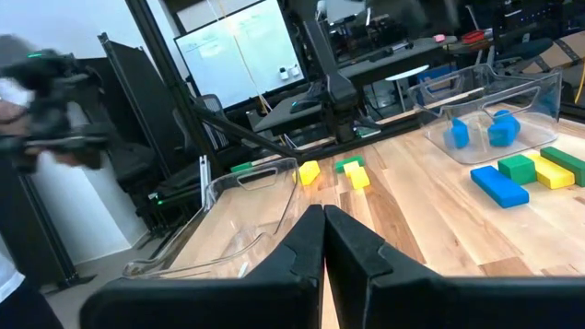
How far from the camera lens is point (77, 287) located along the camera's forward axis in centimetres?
209.5

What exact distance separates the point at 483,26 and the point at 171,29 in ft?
9.31

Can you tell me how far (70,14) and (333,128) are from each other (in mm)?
2655

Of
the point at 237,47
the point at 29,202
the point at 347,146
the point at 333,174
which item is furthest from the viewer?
the point at 237,47

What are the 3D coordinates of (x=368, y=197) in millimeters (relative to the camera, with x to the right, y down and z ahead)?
(129, 56, 504)

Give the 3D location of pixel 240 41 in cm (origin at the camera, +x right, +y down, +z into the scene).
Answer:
(-47.5, -114.0, 278.2)

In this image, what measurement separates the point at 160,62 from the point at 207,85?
7.638 ft

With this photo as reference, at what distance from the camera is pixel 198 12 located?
2.80m

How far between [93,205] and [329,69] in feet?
7.47

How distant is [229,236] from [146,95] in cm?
169.2

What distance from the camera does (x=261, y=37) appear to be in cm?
277.4

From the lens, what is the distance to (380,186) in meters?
0.52

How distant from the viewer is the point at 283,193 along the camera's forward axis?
654 mm

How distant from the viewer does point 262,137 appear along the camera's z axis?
2.524 feet

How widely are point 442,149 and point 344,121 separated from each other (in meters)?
0.25

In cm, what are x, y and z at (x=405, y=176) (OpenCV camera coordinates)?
(19.9, 2.1, 52.3)

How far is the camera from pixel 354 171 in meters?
0.57

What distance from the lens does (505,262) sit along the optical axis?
0.942ft

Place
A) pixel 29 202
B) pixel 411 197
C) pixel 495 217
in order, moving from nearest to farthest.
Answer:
pixel 495 217, pixel 411 197, pixel 29 202

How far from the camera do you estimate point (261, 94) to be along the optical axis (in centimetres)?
292.6

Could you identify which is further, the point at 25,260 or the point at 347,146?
the point at 25,260

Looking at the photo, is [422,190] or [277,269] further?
[422,190]

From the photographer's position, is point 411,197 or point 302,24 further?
point 302,24
